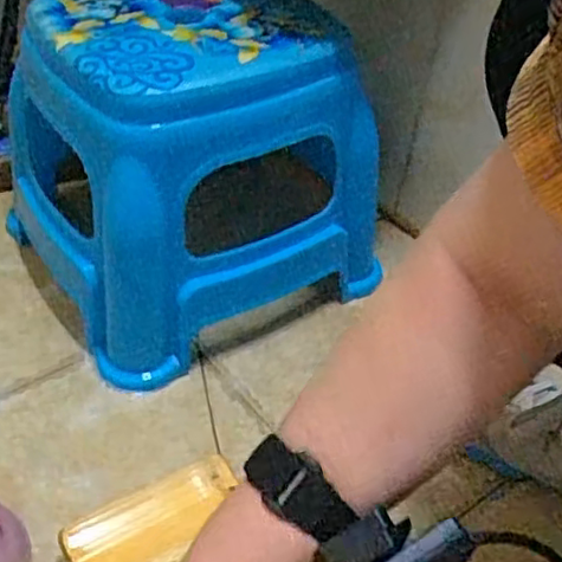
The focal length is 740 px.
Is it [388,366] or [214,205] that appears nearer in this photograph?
[388,366]

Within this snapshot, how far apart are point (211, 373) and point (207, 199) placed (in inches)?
6.64

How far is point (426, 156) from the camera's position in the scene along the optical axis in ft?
2.551

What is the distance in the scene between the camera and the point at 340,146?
0.620 metres

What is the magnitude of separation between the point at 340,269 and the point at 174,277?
175 millimetres

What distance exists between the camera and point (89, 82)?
0.520 m

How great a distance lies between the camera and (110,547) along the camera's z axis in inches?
19.50

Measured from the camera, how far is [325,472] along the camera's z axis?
1.073ft

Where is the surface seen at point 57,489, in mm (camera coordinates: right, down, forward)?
(-169, 157, 552)

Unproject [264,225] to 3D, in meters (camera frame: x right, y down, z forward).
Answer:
(-0.014, -0.047, 0.619)

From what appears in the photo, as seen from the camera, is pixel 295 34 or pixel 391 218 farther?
pixel 391 218

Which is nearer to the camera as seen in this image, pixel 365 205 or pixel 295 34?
pixel 295 34

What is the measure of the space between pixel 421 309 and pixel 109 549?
29.8 centimetres

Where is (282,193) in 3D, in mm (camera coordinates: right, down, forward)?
(0, -73, 611)

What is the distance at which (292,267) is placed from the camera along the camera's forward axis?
656mm

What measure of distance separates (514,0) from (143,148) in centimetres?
26.4

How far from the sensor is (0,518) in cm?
49.4

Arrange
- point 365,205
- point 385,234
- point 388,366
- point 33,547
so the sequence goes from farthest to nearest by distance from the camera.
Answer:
point 385,234
point 365,205
point 33,547
point 388,366

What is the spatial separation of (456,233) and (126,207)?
0.314 metres

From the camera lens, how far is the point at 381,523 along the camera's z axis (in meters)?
0.321

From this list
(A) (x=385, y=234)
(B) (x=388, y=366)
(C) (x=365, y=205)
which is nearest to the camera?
(B) (x=388, y=366)

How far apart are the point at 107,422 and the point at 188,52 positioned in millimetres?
305

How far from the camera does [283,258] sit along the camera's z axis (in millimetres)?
641
